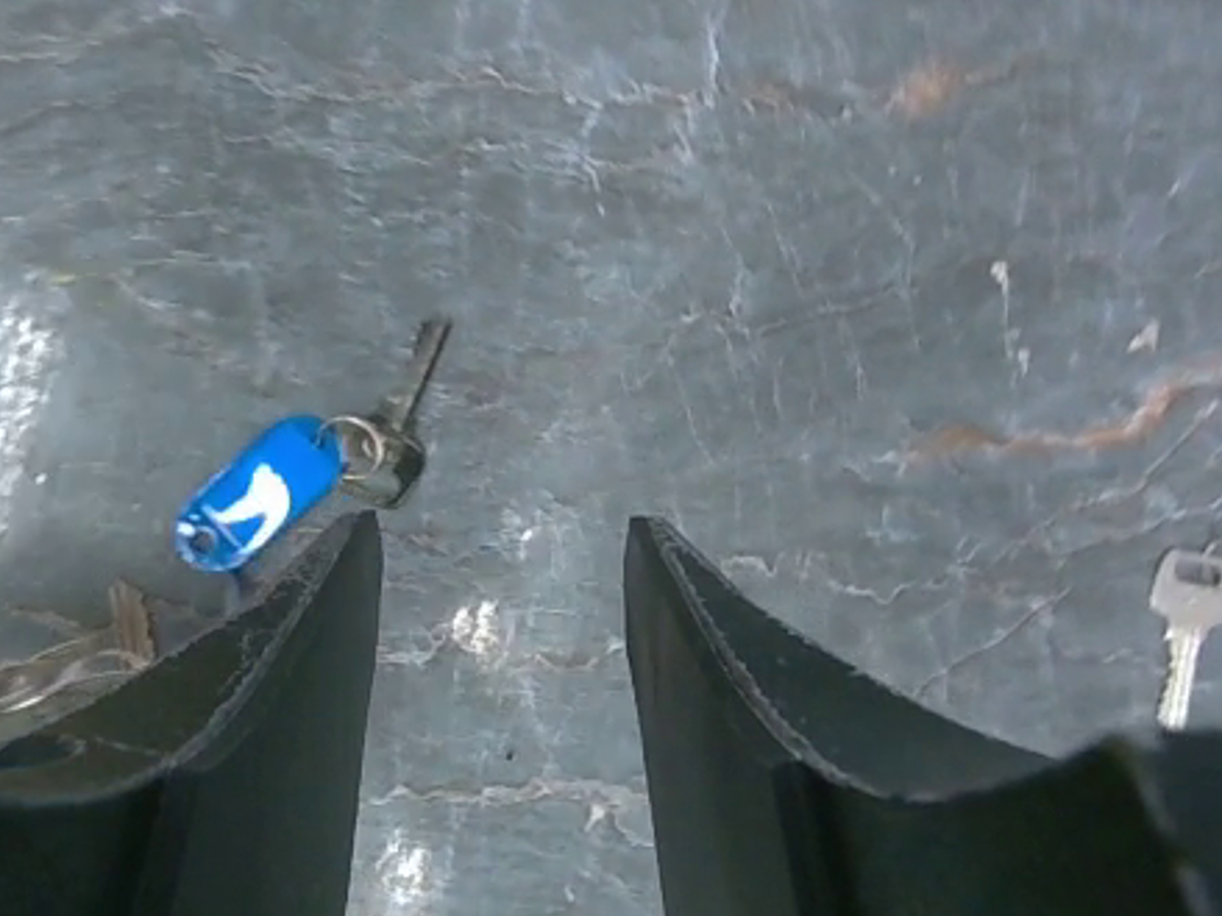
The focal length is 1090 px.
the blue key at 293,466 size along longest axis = 5cm
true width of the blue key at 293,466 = 2cm
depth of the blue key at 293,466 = 28cm
